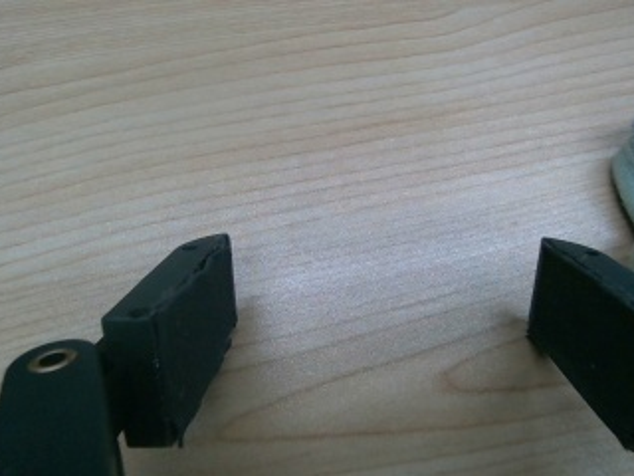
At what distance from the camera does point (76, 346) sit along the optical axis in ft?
0.217

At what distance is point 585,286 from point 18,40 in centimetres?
19.7

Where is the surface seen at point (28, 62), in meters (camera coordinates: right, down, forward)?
(-0.101, -0.062, 0.157)

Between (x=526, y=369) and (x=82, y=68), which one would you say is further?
(x=82, y=68)

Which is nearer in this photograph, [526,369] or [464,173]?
[526,369]

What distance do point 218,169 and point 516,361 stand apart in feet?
0.314

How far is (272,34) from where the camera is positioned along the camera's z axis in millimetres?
159

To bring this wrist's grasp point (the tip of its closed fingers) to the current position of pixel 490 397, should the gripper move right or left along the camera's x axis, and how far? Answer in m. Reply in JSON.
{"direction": "right", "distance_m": 0.023}

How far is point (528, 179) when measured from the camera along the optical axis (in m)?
0.122

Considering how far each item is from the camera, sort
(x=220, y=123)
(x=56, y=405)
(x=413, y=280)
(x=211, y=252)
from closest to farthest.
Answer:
(x=56, y=405), (x=211, y=252), (x=413, y=280), (x=220, y=123)

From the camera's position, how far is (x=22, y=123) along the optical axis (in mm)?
143

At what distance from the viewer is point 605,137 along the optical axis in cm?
12.9

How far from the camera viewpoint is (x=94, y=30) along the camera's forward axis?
0.164 m

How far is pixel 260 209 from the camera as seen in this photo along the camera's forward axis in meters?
0.122

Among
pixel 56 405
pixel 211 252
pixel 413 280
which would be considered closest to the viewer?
pixel 56 405

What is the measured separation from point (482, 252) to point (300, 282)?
4.9cm

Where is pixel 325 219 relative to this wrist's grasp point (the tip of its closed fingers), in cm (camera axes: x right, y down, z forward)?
(-1.4, -1.3, 0.6)

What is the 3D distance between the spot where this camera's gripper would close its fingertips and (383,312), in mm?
13

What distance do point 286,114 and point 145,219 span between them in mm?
54

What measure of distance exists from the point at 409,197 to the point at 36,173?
0.365 feet

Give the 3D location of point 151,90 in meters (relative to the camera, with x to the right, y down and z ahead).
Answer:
(-0.055, -0.049, 0.147)

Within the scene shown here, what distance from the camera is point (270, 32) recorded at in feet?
0.524

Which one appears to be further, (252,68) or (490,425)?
(252,68)

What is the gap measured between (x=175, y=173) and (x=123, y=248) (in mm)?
27

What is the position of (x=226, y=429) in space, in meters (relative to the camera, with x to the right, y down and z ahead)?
(-0.020, 0.042, 0.096)

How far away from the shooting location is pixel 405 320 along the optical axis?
0.344 ft

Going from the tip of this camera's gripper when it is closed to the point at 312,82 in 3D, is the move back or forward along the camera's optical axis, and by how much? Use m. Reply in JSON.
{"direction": "forward", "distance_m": 0.033}
